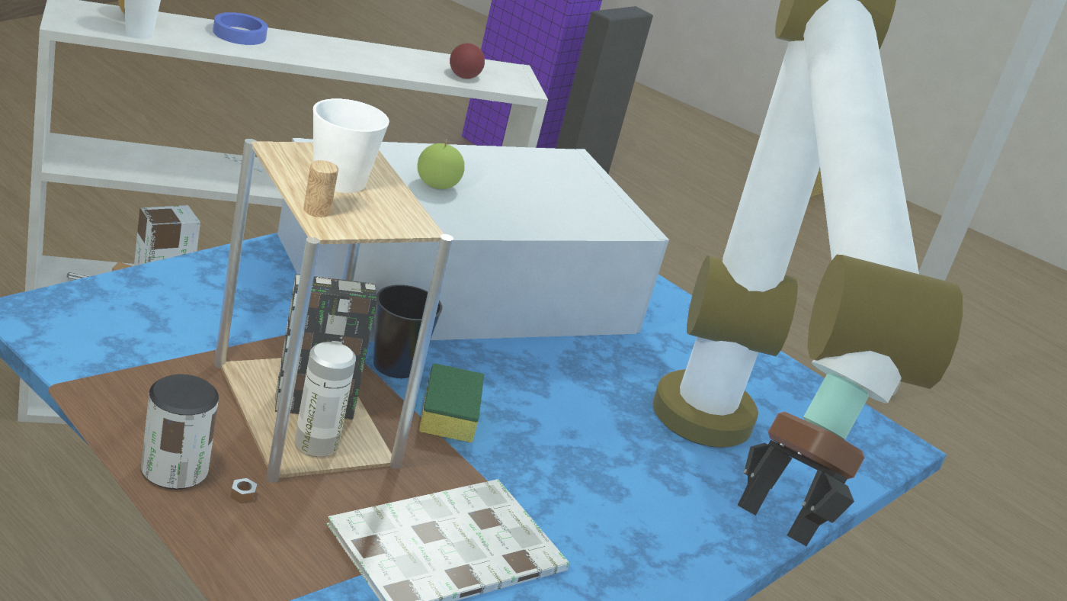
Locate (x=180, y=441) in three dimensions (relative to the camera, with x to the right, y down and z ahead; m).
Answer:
(-0.383, 0.153, 1.479)

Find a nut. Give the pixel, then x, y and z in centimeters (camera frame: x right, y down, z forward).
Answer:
[243, 490], at (-32.3, 21.2, 151.9)

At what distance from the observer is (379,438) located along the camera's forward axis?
1676 millimetres

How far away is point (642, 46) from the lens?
161.56 inches

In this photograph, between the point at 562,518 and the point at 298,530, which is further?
the point at 562,518

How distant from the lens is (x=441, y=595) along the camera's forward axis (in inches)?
57.14

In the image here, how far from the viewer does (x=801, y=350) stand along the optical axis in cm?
374.0

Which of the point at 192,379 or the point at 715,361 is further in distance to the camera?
the point at 715,361

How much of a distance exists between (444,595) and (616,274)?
2.193 ft

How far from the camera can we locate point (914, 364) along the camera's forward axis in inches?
51.93

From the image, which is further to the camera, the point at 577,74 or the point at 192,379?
the point at 577,74

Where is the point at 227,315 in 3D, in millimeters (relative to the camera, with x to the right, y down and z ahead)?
(-380, 18, 1695)

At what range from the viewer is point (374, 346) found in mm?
1807

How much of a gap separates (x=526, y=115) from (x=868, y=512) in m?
1.158

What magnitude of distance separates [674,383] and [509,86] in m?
0.919

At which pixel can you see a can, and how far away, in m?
[179, 431], 1.471 m

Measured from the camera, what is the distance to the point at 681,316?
7.024 ft

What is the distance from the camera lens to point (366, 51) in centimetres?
259.3

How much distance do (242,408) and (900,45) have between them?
363.0 cm
